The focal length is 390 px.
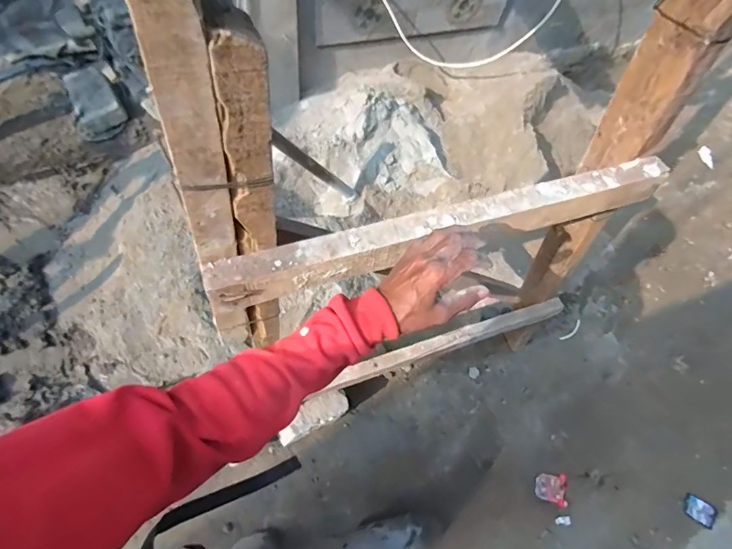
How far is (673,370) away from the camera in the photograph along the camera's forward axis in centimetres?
144.9

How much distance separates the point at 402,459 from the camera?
1.291 meters

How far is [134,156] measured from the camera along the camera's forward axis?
1.531 meters

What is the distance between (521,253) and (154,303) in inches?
50.64

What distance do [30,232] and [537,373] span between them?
1.971m

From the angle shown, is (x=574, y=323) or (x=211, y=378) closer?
(x=211, y=378)

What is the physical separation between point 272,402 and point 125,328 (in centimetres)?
114.5

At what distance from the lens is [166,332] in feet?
4.061

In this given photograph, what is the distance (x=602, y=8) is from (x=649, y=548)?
208.0cm

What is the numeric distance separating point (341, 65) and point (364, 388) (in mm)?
1226

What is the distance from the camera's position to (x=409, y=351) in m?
1.020

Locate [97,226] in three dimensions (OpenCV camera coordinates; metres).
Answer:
(-0.960, -0.171, 1.394)

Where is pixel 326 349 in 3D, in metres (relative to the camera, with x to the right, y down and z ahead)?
(-0.038, 0.072, 0.374)

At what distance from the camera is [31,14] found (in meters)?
1.586

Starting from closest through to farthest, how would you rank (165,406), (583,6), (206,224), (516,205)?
(165,406)
(206,224)
(516,205)
(583,6)

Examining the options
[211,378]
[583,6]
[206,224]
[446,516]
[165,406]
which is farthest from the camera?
[583,6]

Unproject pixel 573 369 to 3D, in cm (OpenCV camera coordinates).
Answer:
(77.0, 35.1, 144.7)

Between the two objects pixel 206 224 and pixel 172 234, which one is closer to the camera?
pixel 206 224

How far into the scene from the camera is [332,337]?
0.379m

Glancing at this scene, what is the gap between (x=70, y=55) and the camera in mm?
1498

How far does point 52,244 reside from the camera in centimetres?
141.6

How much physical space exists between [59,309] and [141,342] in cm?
30.4

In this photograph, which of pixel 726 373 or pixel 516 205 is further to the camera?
pixel 726 373
